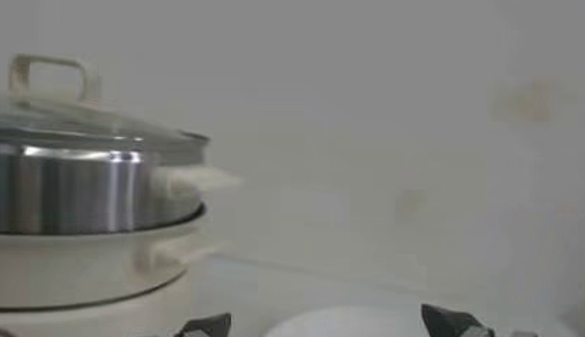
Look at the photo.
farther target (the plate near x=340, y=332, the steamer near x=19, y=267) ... the plate
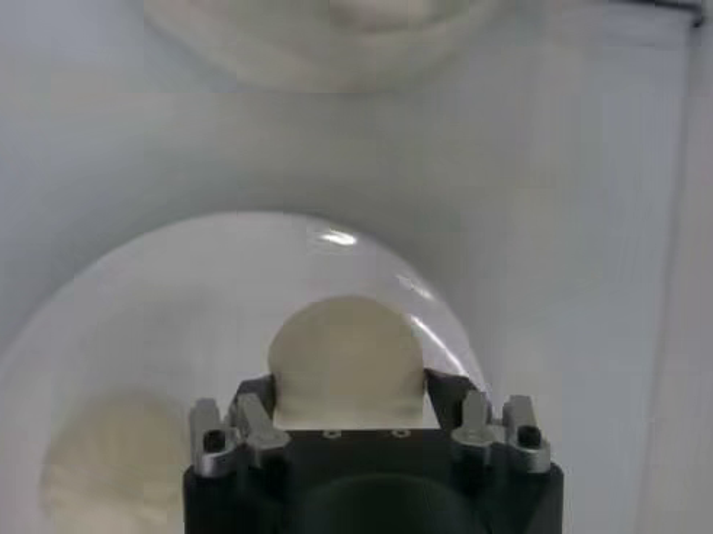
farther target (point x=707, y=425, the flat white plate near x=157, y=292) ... point x=707, y=425
